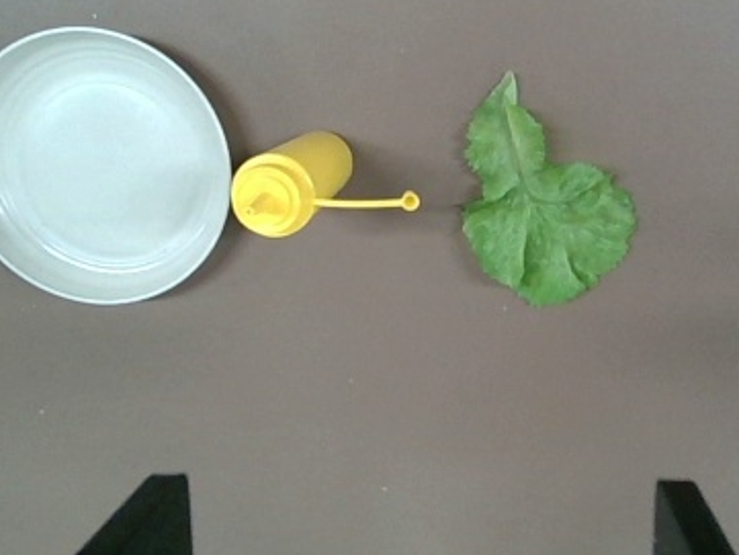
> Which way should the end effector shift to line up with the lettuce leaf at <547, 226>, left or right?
It's right for the lettuce leaf at <547, 226>.
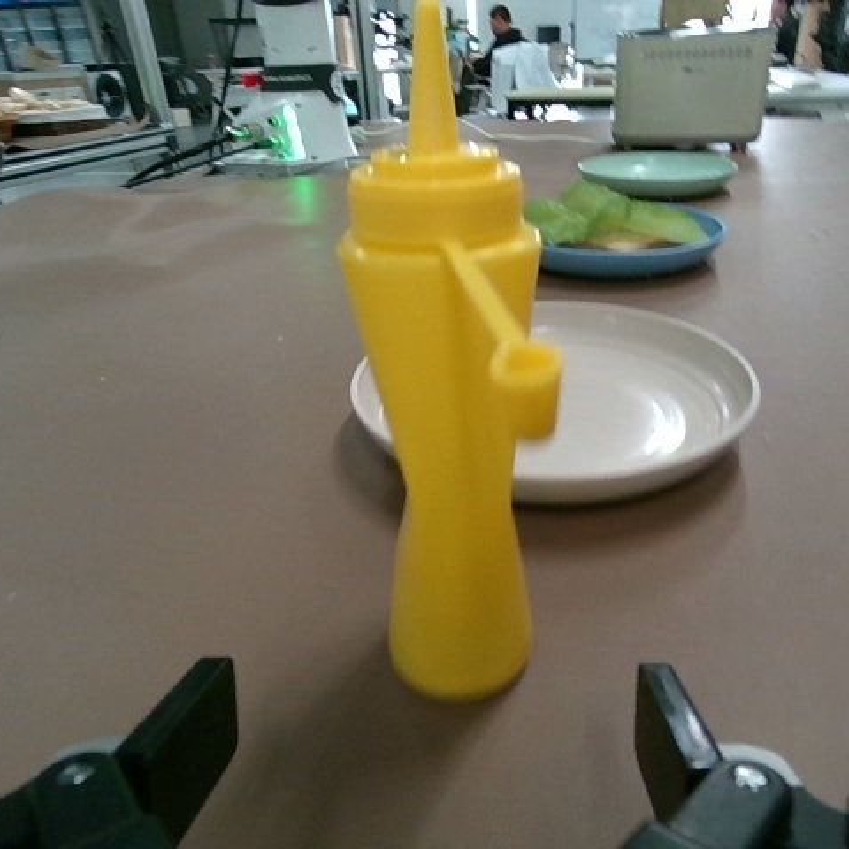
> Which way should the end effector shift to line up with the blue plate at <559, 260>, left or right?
It's right for the blue plate at <559, 260>.
